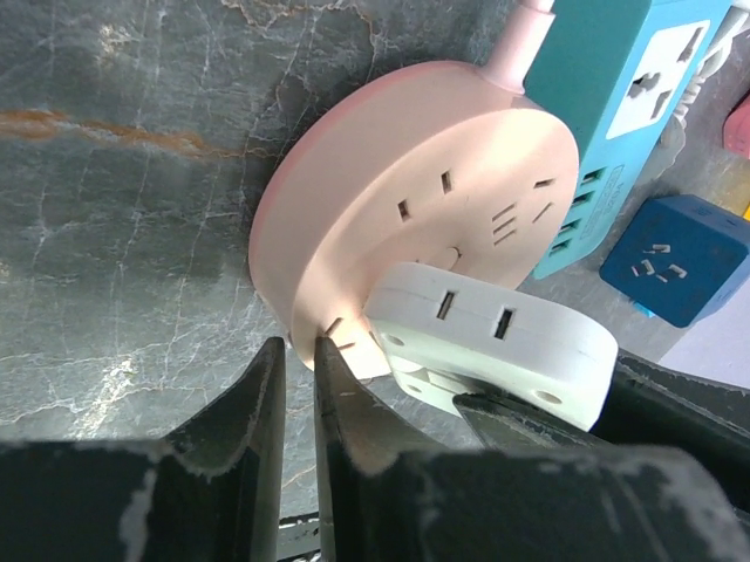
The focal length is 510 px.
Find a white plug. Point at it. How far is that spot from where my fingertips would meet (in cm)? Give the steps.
Where the fingertips would meet: at (296, 346), depth ~ 14.9 cm
White plug: at (491, 340), depth ~ 10.7 cm
Forward = object depth - fingertip depth = 10.7 - 14.9 = -4.2 cm
Right of the fingertips ~ 4.2 cm
Down from the fingertips ~ -0.6 cm
Distance = sqrt(forward**2 + right**2 + down**2) = sqrt((-4.2)**2 + 4.2**2 + (-0.6)**2) = 6.0 cm
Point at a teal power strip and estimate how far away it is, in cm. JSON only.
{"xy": [608, 130], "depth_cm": 16.3}
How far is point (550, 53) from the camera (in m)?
0.157
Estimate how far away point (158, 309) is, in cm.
14.5
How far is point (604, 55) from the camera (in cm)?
14.7
